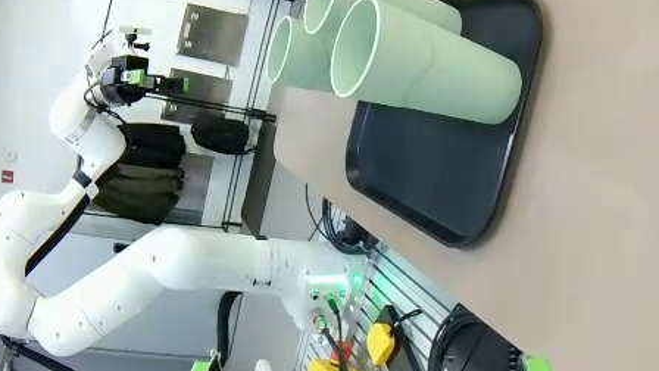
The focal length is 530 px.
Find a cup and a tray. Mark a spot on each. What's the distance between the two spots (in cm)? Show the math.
Cup: at (394, 59), depth ≈ 39.8 cm
Tray: at (437, 170), depth ≈ 57.6 cm
Gap in the image plane ≈ 9.1 cm
Depth gap = 57.6 - 39.8 = 17.8 cm
Straight-line distance = √(gap in the image plane² + depth gap²) = √(9.1² + 17.8²) = 20.0 cm
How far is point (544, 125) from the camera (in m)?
0.437
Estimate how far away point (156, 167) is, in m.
3.887
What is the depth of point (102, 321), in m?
0.860
